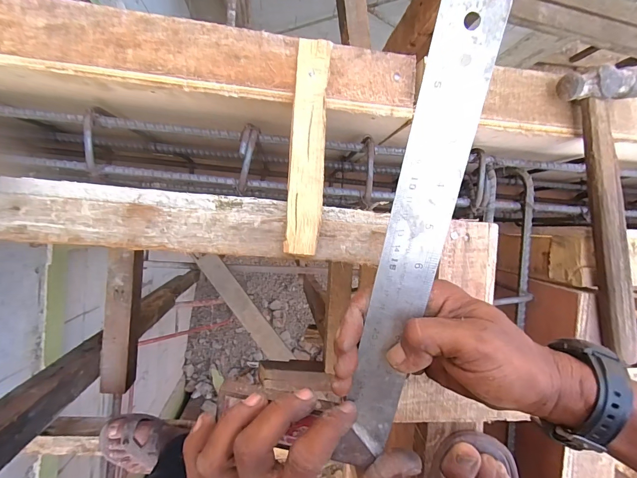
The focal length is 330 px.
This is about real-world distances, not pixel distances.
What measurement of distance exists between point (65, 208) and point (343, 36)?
24.01 inches

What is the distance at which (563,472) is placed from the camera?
386mm

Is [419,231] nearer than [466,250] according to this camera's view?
Yes

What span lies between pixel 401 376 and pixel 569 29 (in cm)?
232.7

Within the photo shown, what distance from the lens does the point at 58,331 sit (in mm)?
1056

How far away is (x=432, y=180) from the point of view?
192 millimetres

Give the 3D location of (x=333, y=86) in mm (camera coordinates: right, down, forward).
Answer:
(16, -155, 338)

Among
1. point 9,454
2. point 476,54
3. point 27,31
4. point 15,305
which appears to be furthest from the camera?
point 15,305

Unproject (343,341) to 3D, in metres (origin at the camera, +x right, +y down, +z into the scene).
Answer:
(0.015, 0.062, 0.201)

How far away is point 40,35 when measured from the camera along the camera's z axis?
29.8cm

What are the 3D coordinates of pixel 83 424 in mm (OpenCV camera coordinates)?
(-461, 364, 653)

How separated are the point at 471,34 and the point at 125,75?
0.969 ft

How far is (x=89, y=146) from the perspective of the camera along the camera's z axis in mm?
349

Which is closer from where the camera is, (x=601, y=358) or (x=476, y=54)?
(x=476, y=54)

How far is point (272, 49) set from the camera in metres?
0.327

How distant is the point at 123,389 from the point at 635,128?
955 mm

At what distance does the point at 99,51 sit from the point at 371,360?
356 millimetres

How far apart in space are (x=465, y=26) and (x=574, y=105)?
0.928 ft

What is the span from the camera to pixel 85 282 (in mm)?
1332

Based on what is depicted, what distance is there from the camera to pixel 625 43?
1696 millimetres

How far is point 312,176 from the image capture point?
12.65 inches

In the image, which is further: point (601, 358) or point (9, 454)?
point (9, 454)

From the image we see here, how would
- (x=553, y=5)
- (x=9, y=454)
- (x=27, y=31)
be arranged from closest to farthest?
(x=27, y=31) < (x=9, y=454) < (x=553, y=5)
